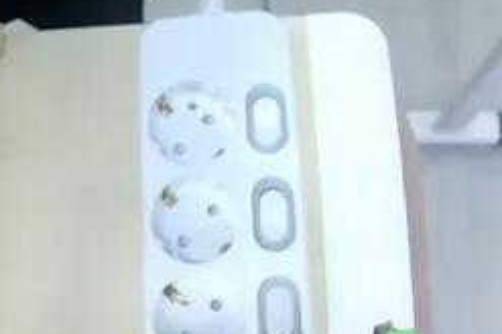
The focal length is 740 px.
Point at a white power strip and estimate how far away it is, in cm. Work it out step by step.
Pixel: (224, 249)
Endpoints: (144, 222), (302, 209)
Size in the image = √((302 - 144)² + (222 - 209)²) = 159 px
Actual size ≈ 6.6 cm
Distance = focal length × actual size / size in the image = 740 × 6.6 / 159 = 30.7 cm
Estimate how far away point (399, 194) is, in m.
0.33
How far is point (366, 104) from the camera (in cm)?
34.6
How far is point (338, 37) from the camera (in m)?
0.36
